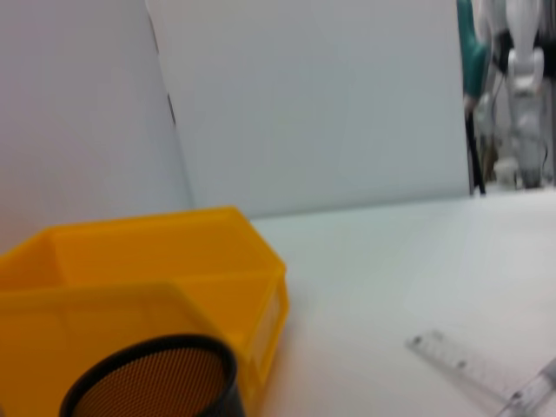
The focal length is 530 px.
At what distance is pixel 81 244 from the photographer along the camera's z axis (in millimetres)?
475

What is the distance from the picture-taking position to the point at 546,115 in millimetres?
1719

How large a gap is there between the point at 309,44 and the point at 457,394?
1.621 feet

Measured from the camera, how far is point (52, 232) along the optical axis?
0.478m

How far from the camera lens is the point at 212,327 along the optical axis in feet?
1.050

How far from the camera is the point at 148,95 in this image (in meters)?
0.704

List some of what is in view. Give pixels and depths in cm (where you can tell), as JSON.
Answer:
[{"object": "bin", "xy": [130, 277]}, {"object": "ruler", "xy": [460, 365], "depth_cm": 38.0}]

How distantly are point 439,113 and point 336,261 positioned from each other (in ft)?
0.856

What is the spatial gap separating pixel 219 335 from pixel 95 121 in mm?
351

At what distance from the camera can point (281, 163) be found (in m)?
0.766

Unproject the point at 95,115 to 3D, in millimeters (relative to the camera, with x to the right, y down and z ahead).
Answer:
(-193, -104, 583)

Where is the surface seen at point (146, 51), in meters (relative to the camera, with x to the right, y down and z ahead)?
(-0.168, -0.212, 0.711)

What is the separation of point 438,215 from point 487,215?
57mm

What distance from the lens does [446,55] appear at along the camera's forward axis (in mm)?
677

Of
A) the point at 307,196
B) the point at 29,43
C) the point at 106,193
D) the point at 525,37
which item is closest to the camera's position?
the point at 29,43

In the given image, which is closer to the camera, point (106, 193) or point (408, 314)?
point (408, 314)

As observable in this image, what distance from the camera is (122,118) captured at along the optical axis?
637mm

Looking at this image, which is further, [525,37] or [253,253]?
[525,37]
